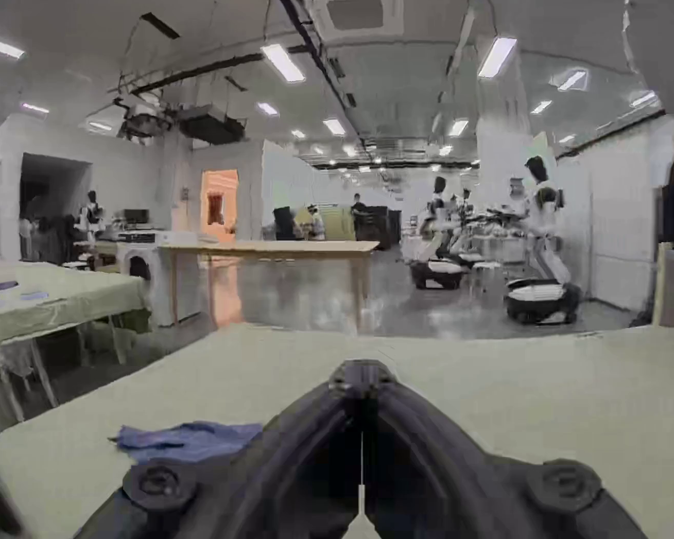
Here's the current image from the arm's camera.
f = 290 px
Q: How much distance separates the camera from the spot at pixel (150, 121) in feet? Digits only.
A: 18.6
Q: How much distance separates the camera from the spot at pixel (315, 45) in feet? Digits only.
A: 12.4
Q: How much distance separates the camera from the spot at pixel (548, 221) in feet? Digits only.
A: 6.6
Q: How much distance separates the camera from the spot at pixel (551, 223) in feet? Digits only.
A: 6.6
